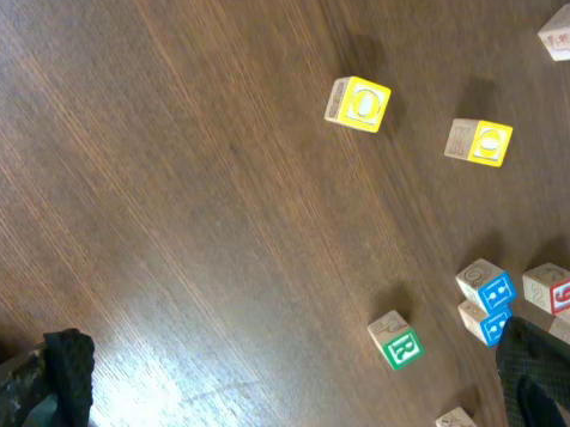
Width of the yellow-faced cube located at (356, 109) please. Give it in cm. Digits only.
4.0
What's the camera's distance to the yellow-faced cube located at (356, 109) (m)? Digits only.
0.258
